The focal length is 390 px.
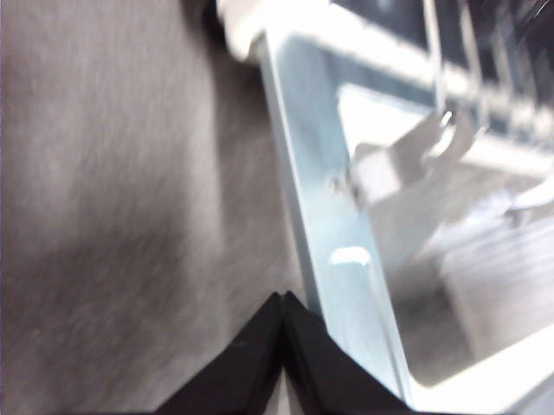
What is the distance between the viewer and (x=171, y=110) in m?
0.154

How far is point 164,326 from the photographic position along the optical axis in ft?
0.449

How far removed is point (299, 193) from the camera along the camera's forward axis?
0.140 metres

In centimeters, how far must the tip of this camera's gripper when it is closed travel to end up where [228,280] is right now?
4.0

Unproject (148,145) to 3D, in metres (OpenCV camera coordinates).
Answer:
(-0.050, -0.023, 0.146)

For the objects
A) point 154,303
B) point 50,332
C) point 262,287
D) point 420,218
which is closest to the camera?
point 50,332

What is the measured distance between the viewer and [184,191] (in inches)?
5.95

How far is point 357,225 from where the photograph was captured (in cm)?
16.3

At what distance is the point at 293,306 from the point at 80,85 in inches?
4.07

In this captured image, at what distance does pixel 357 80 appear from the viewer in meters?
0.191

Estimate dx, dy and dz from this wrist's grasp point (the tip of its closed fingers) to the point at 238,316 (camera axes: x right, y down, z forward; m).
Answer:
(-0.019, 0.013, 0.033)

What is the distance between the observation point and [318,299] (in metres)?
0.132

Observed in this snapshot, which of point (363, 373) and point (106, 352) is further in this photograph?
point (106, 352)

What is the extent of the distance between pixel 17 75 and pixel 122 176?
4.3cm

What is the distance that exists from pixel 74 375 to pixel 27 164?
65 mm

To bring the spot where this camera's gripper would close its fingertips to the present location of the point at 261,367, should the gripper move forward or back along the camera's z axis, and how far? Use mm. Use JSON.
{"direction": "back", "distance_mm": 39}

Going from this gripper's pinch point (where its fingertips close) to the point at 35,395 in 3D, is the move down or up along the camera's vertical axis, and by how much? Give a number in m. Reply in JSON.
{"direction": "down", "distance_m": 0.023}

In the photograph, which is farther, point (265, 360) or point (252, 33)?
point (252, 33)

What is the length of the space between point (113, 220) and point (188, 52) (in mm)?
77

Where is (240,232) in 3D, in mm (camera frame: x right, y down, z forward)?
(-18, 10, 163)

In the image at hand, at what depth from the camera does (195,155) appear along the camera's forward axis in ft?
0.515

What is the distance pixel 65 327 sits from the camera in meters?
0.119

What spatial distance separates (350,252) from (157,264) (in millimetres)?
72

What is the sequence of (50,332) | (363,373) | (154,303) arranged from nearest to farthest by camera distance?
(363,373) < (50,332) < (154,303)

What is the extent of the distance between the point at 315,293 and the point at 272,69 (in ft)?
0.274

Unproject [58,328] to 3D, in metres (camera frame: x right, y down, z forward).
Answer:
(-0.067, 0.036, 0.117)

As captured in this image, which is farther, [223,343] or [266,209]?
[266,209]
